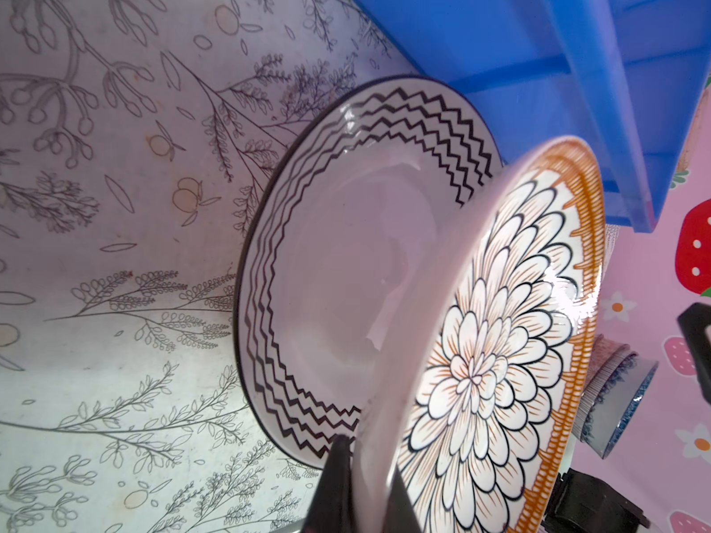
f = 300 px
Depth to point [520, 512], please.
17.7 cm.
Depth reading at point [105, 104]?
10.9 cm.
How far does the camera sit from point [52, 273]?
10.9 cm.
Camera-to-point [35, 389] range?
11.1 cm.
